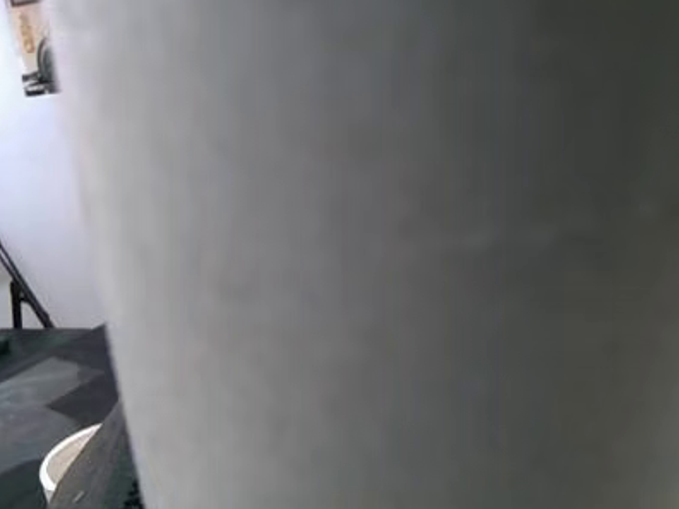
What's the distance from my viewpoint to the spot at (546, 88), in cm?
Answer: around 4.7 centimeters
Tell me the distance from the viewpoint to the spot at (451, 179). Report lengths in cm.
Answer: around 4.9 centimeters
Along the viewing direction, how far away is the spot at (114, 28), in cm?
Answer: around 5.0 centimeters
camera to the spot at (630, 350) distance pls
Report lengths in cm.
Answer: around 5.3 centimeters
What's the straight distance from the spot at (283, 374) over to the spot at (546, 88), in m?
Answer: around 0.028 meters
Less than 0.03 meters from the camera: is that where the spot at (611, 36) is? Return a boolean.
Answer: false
